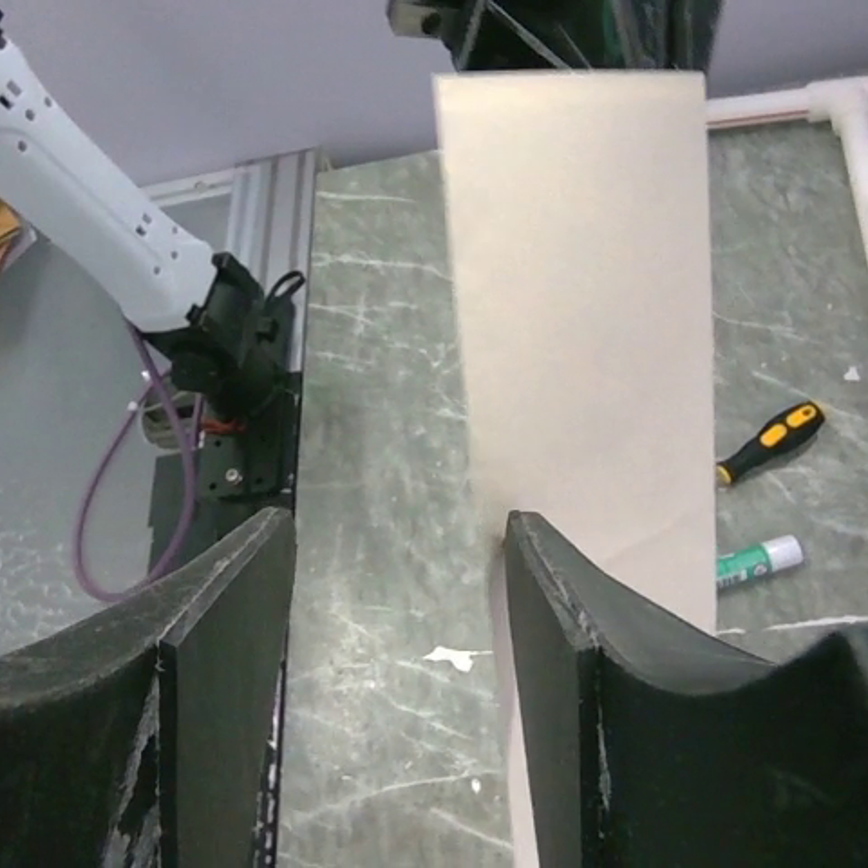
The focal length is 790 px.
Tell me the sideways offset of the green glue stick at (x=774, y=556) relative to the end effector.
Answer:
Right: 232 millimetres
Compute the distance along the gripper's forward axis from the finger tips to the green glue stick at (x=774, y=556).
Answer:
188 millimetres
